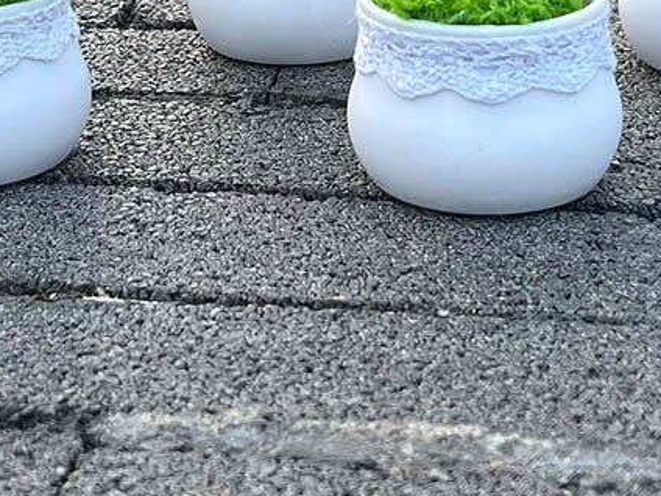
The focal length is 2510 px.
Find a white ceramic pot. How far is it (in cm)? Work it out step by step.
Position in the image: (485, 108)
Endpoints: (348, 114), (619, 105)
Span in pixels = √((619 - 348)² + (114 - 105)²) = 271 px
Actual span ≈ 6.3 cm
Distance = focal length · actual span / span in pixels = 2510 · 6.3 / 271 = 58.4 cm
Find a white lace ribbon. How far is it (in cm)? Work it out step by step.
Position in the image: (482, 56)
Endpoints: (354, 56), (613, 56)
Span in pixels = 613 - 354 = 259 px
Actual span ≈ 5.9 cm
Distance = focal length · actual span / span in pixels = 2510 · 5.9 / 259 = 57.2 cm
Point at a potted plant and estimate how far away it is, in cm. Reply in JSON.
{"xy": [494, 2], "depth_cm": 58.1}
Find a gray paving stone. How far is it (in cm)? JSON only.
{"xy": [220, 245], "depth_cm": 57.7}
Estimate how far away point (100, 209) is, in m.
0.596
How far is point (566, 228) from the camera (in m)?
0.582
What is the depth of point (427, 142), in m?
0.579
